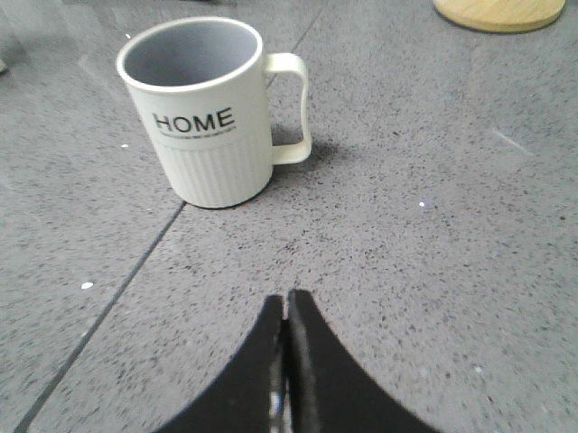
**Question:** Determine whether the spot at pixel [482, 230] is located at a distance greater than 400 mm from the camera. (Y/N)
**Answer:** N

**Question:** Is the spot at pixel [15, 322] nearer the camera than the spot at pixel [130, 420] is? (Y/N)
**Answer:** N

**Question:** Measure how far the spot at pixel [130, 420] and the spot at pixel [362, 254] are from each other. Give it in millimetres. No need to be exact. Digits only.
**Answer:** 151

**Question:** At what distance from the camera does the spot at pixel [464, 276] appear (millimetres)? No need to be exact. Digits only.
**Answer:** 253

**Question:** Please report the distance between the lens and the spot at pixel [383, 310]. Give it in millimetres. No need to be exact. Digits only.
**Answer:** 242

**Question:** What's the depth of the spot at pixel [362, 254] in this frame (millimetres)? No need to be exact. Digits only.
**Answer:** 268

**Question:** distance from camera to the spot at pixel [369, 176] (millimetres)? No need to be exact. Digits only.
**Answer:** 313

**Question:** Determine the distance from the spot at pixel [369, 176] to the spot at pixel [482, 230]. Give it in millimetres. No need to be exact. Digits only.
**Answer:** 81

